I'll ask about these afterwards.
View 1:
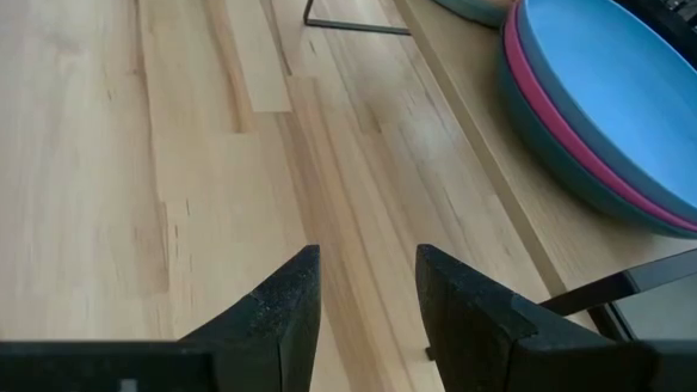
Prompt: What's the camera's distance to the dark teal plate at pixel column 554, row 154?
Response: around 8.7 in

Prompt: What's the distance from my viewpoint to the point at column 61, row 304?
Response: around 9.8 in

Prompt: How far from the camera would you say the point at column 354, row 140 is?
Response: around 16.3 in

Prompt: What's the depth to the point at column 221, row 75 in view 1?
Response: around 15.5 in

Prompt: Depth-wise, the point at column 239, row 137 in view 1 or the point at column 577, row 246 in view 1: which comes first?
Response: the point at column 577, row 246 in view 1

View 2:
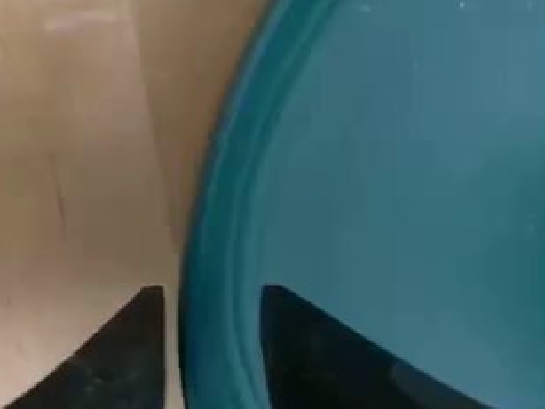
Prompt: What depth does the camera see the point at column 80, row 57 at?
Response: around 4.1 in

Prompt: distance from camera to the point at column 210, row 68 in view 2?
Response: around 4.6 in

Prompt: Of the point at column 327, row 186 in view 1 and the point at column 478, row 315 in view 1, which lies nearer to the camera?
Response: the point at column 478, row 315 in view 1

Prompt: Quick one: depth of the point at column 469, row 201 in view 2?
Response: around 5.3 in

